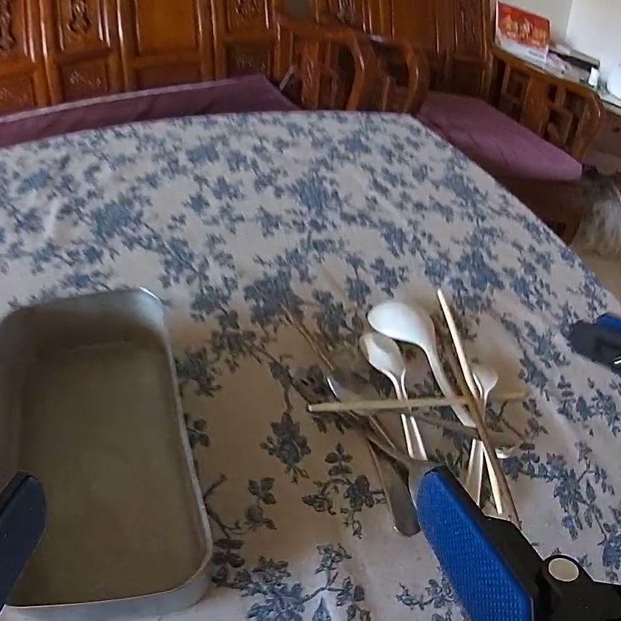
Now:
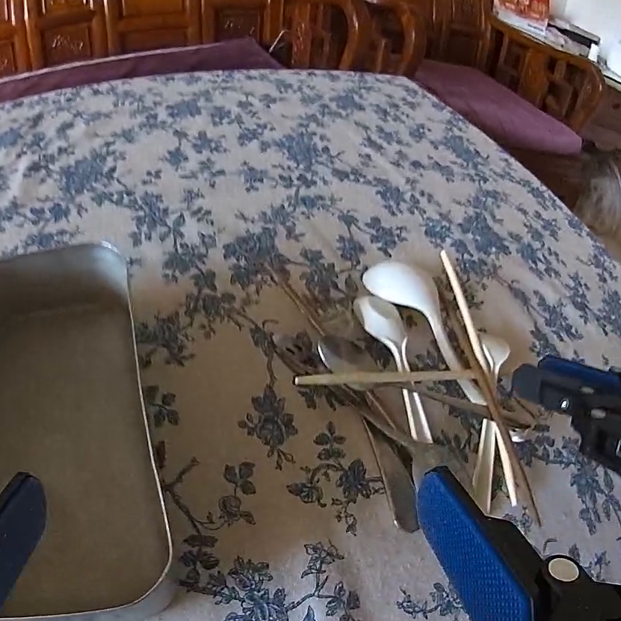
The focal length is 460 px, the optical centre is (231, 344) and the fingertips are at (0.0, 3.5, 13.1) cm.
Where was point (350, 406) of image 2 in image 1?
[356, 429]
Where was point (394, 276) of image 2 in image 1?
[396, 315]
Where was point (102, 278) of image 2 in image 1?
[140, 319]
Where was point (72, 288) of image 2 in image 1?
[112, 327]
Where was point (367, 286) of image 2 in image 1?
[371, 324]
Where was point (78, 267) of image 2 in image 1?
[118, 309]
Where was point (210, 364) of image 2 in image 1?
[235, 394]
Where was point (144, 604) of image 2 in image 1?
[180, 597]
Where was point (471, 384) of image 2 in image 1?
[462, 409]
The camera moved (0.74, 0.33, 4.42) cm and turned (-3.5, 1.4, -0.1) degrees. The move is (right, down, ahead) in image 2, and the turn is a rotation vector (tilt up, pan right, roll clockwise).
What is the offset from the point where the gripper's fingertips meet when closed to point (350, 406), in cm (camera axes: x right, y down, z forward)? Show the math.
Same point in image 1: (356, 429)
Lens distortion: small
With the camera's turn undone = (356, 429) rotated by (3.5, -1.4, 0.1) degrees = (343, 400)
Shift in x = 343 - 350 = -7 px, too small to triangulate
Depth by eye ≈ 26.5 cm
Right of the camera = (x - centre x) · depth / focal length = (350 - 231) · 26.5 / 460 = 6.9 cm
Down from the camera = (y - centre y) · depth / focal length = (406 - 344) · 26.5 / 460 = 3.6 cm
From the fingertips = (right, down, depth) - fingertips = (6.9, 3.6, 26.5) - (0.0, 3.5, 13.1) = (6.9, 0.1, 13.4) cm
Between the fingers? no
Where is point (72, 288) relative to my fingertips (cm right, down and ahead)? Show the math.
Same point in image 1: (112, 327)
Lens distortion: too large to triangulate
Depth by eye ≈ 29.0 cm
Right of the camera ≈ -10.6 cm
Down from the camera ≈ -3.8 cm
From the fingertips = (right, down, depth) - fingertips = (-10.6, -3.8, 29.0) - (0.0, 3.5, 13.1) = (-10.6, -7.3, 15.9) cm
Between the fingers? no
